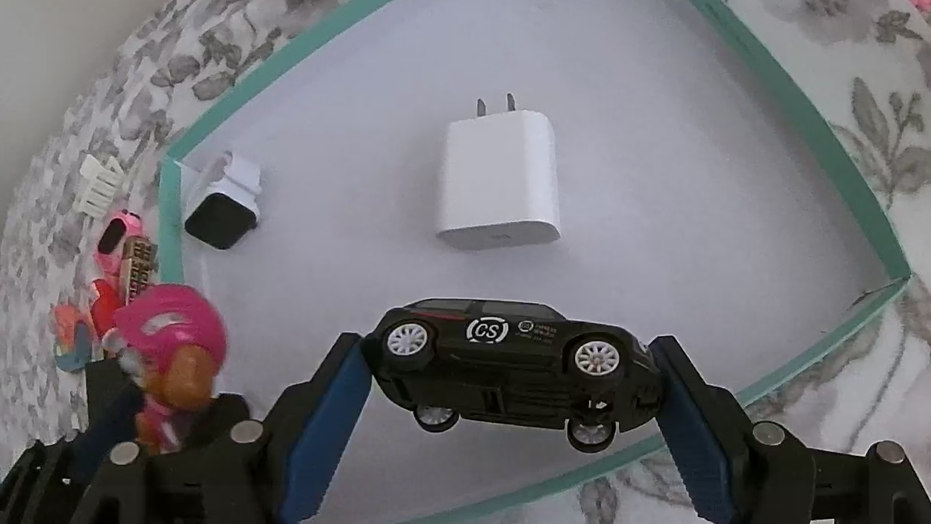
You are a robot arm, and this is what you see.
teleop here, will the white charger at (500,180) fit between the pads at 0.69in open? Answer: no
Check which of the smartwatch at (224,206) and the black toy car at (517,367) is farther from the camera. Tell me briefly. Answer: The smartwatch is the more distant one.
